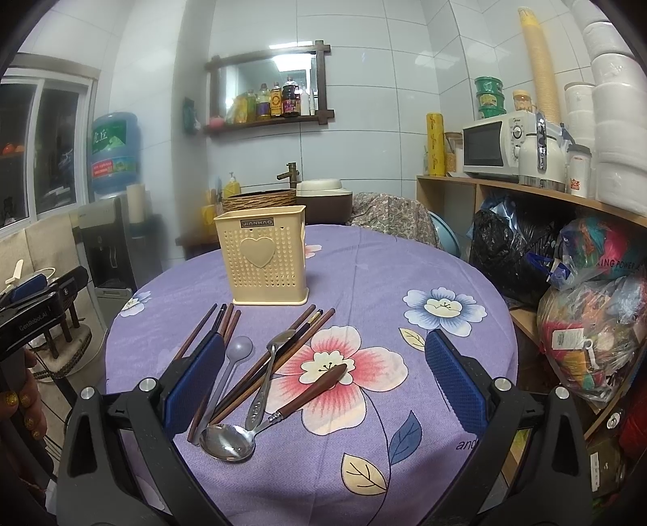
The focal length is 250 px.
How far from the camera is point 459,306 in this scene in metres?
0.361

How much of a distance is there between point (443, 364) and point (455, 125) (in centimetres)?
148.7

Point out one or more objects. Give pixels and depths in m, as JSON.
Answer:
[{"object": "wooden-handled steel spoon", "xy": [259, 429], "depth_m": 0.186}, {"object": "microwave", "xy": [497, 146], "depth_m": 0.711}, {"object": "smaller steel spoon", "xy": [265, 380], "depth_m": 0.242}, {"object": "purple flowered tablecloth", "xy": [388, 267], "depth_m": 0.531}, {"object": "grey plastic spoon", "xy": [239, 348], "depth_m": 0.284}, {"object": "cream perforated utensil holder", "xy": [265, 259], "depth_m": 0.381}]

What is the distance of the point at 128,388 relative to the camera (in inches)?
8.08

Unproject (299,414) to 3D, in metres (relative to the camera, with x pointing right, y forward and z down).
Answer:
(-0.023, 0.205, 0.147)

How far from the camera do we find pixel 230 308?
1.289 feet

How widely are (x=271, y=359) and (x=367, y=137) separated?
4.527 feet

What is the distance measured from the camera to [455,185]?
4.108 ft

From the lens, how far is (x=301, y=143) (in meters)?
1.324

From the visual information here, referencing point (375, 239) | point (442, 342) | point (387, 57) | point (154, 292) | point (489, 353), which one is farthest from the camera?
point (387, 57)

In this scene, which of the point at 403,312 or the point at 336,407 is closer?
the point at 336,407

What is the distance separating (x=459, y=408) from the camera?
7.0 cm

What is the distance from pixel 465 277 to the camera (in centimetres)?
45.4

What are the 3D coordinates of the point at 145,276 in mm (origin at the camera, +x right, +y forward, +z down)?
(-857, 970, 72)

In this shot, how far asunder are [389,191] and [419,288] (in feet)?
3.681

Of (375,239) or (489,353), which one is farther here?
(375,239)

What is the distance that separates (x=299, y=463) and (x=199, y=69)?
175.1 centimetres

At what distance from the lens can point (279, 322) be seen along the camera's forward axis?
1.187ft
